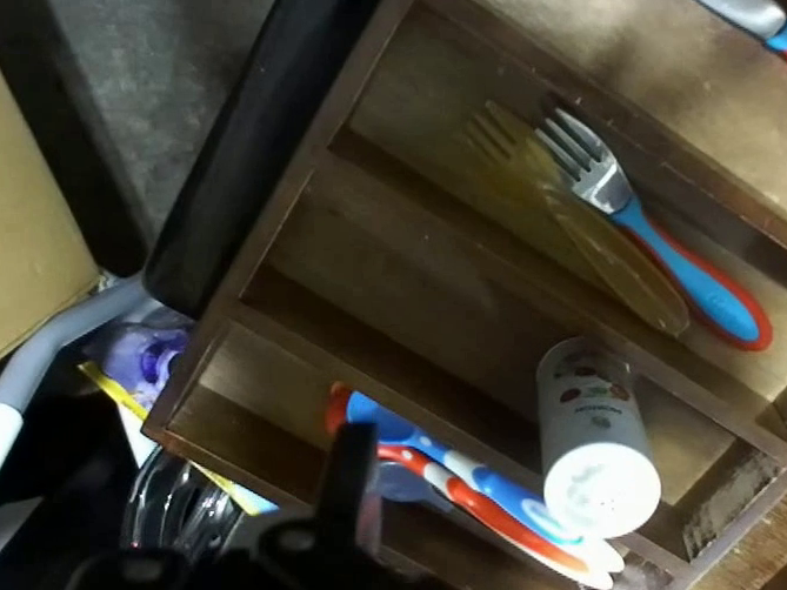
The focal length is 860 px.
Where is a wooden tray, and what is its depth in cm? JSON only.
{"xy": [402, 289], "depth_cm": 37.2}
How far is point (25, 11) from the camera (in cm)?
101.0
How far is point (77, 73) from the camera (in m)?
1.037
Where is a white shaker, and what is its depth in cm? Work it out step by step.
Position in the image: (601, 493)
Edges: (540, 441), (645, 434)
Apparent size = √((645 − 540)² + (441 − 434)²) = 105 px
Actual size ≈ 3.8 cm
Depth = focal length × actual size ÷ apparent size = 860 × 3.8 ÷ 105 = 31.1 cm
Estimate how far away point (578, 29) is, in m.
0.322
